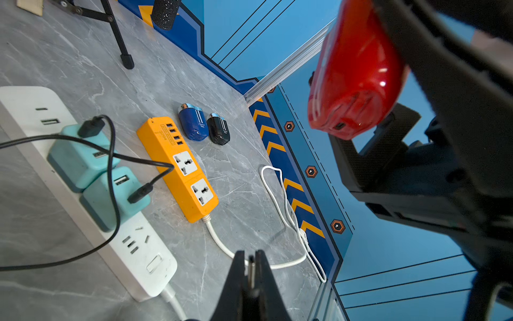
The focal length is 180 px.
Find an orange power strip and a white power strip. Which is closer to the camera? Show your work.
Orange power strip: pixel (179, 167), depth: about 26.8 cm
White power strip: pixel (139, 250), depth: about 18.4 cm
Comparison: 18.4 < 26.8
Closer: white power strip
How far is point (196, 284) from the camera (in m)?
0.242
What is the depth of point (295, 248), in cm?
52.7
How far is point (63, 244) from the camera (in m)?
0.160
